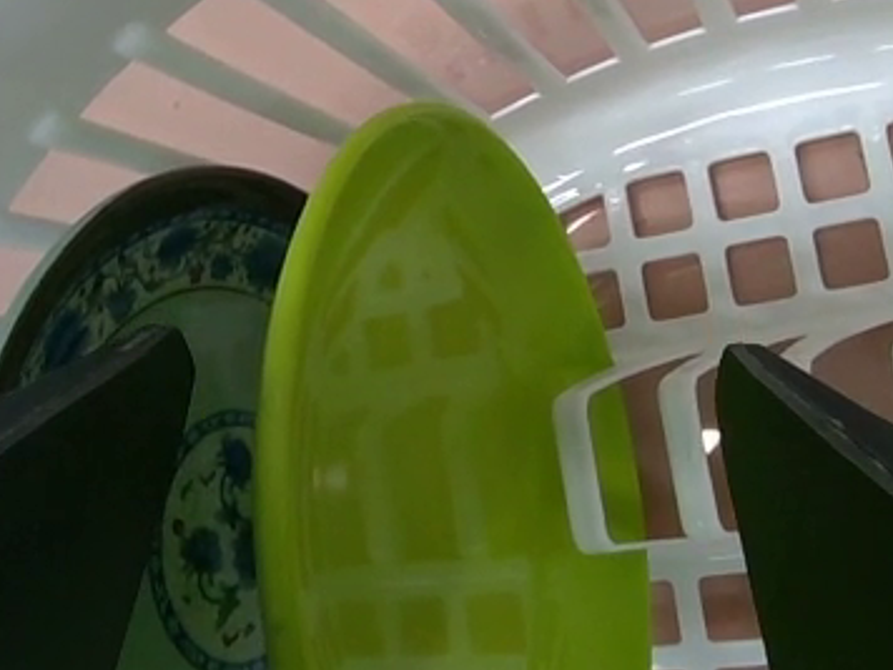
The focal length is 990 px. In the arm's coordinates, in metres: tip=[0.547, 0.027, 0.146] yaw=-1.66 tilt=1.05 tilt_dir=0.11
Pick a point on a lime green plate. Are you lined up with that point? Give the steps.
Lime green plate: pixel (450, 490)
Where the gripper would land if lowered straight down: (579, 366)
Offset right in the picture ~ -0.011 m
Offset up in the picture ~ -0.023 m
Picture right, in the arm's axes = (cos(yaw), sin(yaw)) = (cos(-1.66), sin(-1.66)) = (-0.089, -0.996)
Picture up, in the arm's axes = (-sin(yaw), cos(yaw)) = (0.996, -0.089)
Move = offset right * picture right + offset up * picture up = -0.011 * (-0.089, -0.996) + (-0.023) * (0.996, -0.089) = (-0.022, 0.013) m
New position = tip + move = (0.547, 0.027) + (-0.022, 0.013) = (0.525, 0.040) m
Length of the move = sqrt((-0.022)**2 + 0.013**2) = 0.026 m
Lined up (within 0.02 m)? 0.026 >= 0.02, so no
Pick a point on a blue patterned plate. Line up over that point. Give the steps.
Blue patterned plate: pixel (216, 545)
Where the gripper would land if lowered straight down: (579, 366)
Offset right in the picture ~ -0.063 m
Offset up in the picture ~ -0.037 m
Picture right, in the arm's axes = (cos(yaw), sin(yaw)) = (cos(-1.66), sin(-1.66)) = (-0.089, -0.996)
Picture up, in the arm's axes = (-sin(yaw), cos(yaw)) = (0.996, -0.089)
Move = offset right * picture right + offset up * picture up = -0.063 * (-0.089, -0.996) + (-0.037) * (0.996, -0.089) = (-0.031, 0.066) m
New position = tip + move = (0.547, 0.027) + (-0.031, 0.066) = (0.516, 0.093) m
Length of the move = sqrt((-0.031)**2 + 0.066**2) = 0.073 m
Already lined up (within 0.02 m)? 0.073 >= 0.02, so no
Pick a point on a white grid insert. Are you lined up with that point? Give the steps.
White grid insert: pixel (889, 141)
Where the gripper would land if lowered straight down: (579, 366)
Offset right in the picture ~ 0.070 m
Offset up in the picture ~ 0.055 m
Picture right, in the arm's axes = (cos(yaw), sin(yaw)) = (cos(-1.66), sin(-1.66)) = (-0.089, -0.996)
Picture up, in the arm's axes = (-sin(yaw), cos(yaw)) = (0.996, -0.089)
Move = offset right * picture right + offset up * picture up = 0.070 * (-0.089, -0.996) + 0.055 * (0.996, -0.089) = (0.049, -0.075) m
New position = tip + move = (0.547, 0.027) + (0.049, -0.075) = (0.596, -0.048) m
Length of the move = sqrt(0.049**2 + (-0.075)**2) = 0.090 m
Lined up (within 0.02 m)? 0.090 >= 0.02, so no
